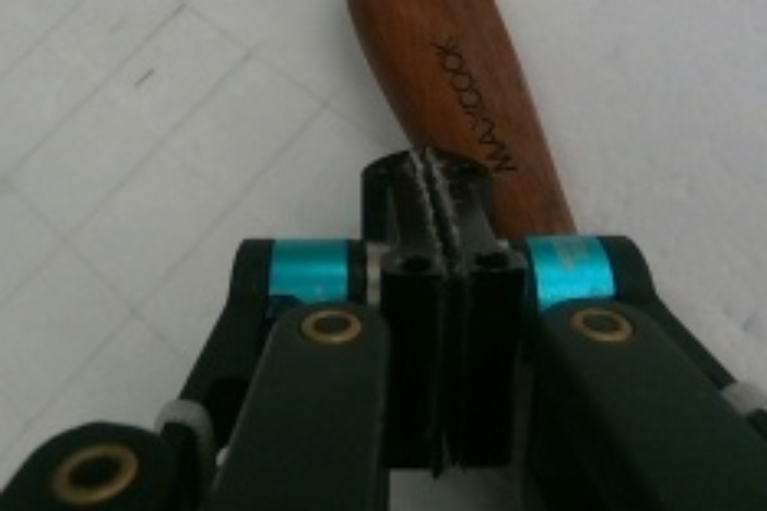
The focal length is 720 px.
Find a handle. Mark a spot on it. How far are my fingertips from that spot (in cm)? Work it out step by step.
Where the fingertips would meet: at (403, 227), depth ≈ 11.2 cm
Handle: at (427, 18), depth ≈ 11.7 cm
Ahead = object depth - fingertip depth = 11.7 - 11.2 = 0.5 cm
Right of the fingertips ≈ 0.4 cm
Down from the fingertips ≈ -3.4 cm
Distance = sqrt(ahead^2 + right^2 + down^2) = sqrt(0.5^2 + 0.4^2 + (-3.4)^2) = 3.5 cm
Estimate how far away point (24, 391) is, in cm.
11.3
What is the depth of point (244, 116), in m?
0.128
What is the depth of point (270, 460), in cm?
5.3
